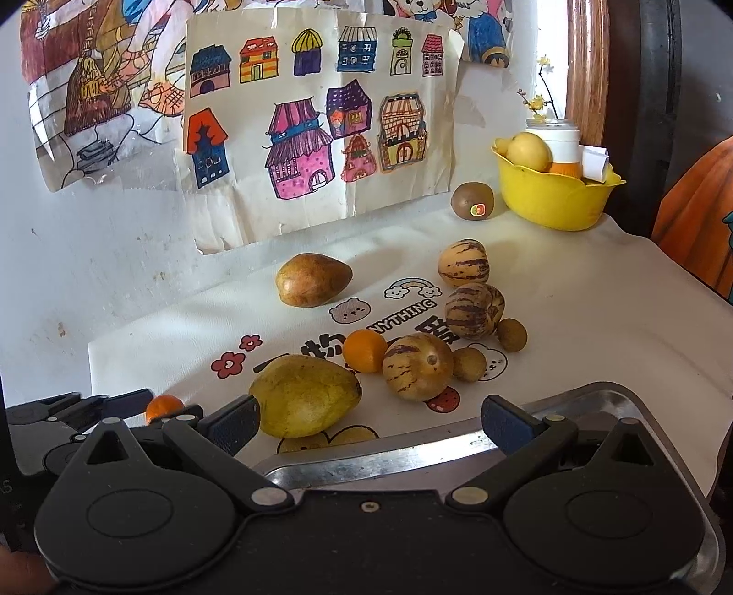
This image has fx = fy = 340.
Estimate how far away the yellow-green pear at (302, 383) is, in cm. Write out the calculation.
Physical size ≈ 5.3 cm
Edges: (294, 354), (318, 433)
Apparent size = √((318 − 294)² + (433 − 354)²) = 83 px
Distance from the camera = focal length × physical size / apparent size = 340 × 5.3 / 83 = 21.7 cm
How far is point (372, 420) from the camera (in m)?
0.24
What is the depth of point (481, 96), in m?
0.43
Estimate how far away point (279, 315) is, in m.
0.33
